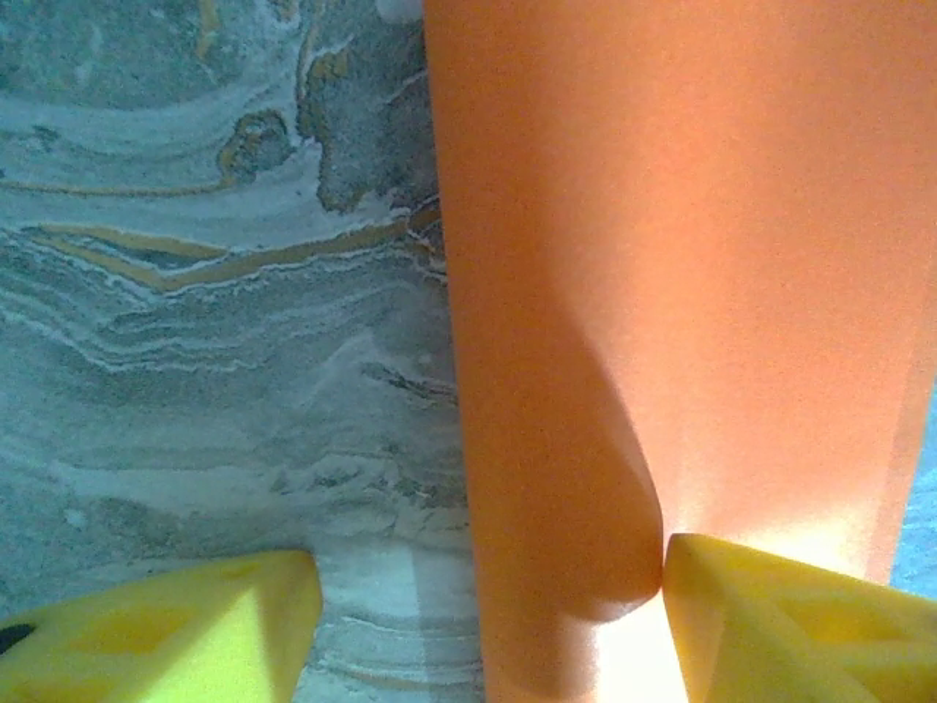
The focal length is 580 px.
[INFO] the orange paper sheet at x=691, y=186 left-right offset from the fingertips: right 3 cm
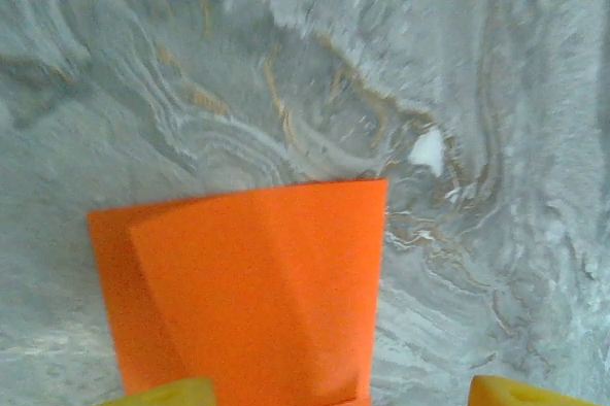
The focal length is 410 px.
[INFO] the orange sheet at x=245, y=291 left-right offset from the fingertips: left 3 cm
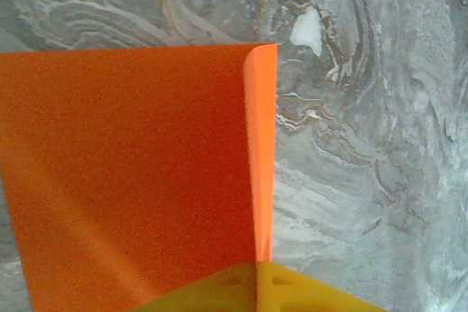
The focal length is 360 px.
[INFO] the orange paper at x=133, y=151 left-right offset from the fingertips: left 3 cm
